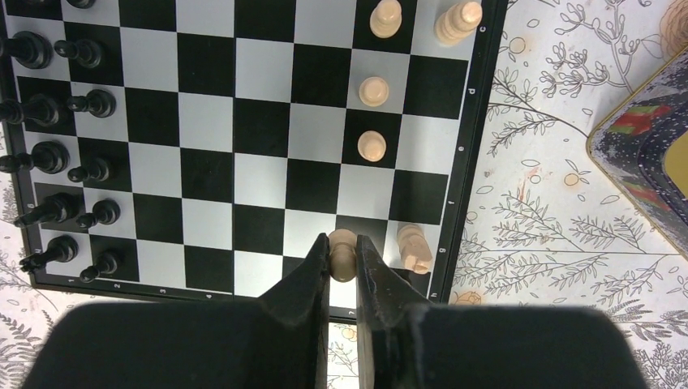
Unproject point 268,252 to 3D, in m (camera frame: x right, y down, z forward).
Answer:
(-0.050, 0.034, 0.222)

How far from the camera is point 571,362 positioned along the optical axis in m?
0.030

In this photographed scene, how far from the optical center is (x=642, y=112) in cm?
18.2

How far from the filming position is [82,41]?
0.189m

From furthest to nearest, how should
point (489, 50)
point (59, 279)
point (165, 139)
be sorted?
point (59, 279) → point (165, 139) → point (489, 50)

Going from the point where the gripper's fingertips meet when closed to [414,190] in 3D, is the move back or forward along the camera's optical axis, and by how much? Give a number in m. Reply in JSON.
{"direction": "forward", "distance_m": 0.058}

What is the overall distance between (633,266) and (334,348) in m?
0.213

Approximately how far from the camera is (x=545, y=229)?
227mm

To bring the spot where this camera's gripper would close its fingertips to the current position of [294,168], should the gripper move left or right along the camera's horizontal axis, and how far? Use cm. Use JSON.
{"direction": "left", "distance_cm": 3.1}

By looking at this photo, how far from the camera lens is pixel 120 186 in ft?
0.704

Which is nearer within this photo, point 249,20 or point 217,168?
point 249,20

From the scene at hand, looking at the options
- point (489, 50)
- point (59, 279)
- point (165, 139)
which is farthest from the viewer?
point (59, 279)

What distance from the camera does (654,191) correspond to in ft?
0.577

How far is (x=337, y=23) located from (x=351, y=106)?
0.043 meters

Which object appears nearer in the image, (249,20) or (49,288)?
(249,20)

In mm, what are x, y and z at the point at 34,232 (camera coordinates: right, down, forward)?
(-205, 22, 228)

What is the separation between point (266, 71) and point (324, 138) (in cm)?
4.8

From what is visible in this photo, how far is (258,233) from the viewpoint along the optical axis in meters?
0.219

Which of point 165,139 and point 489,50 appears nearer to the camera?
point 489,50

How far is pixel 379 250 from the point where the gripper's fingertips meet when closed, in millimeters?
73

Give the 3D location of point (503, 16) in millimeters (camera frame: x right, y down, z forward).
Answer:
(81, -95, 181)

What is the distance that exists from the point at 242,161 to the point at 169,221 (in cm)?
6.3

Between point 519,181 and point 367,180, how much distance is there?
0.320 feet

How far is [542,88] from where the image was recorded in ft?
0.669

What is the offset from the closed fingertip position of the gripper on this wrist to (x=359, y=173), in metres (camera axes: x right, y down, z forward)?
(0.008, -0.033, 0.057)

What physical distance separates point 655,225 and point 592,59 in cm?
11.5

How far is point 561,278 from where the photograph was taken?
236mm
